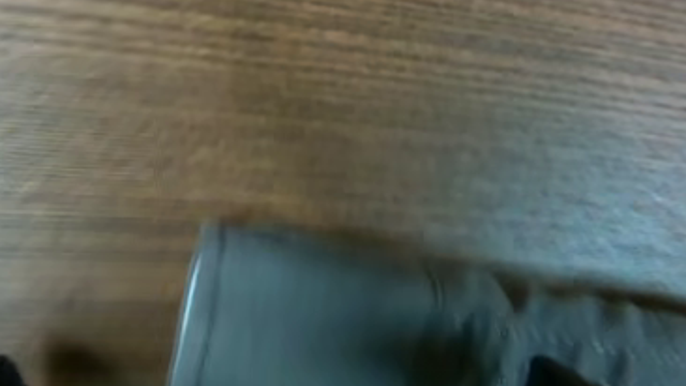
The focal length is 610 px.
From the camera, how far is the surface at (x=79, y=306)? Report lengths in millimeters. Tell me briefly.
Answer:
The range from the camera to the surface at (x=79, y=306) is 106 mm.
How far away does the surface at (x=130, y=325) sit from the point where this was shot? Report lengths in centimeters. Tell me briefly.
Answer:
Relative to the camera, the surface at (x=130, y=325) sits at a depth of 11.0 cm.
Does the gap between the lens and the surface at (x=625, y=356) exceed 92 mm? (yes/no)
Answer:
yes
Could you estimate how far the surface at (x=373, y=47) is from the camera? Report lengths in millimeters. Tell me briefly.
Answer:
In camera coordinates, the surface at (x=373, y=47) has a depth of 120 mm.
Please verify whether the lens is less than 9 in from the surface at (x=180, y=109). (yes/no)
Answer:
yes
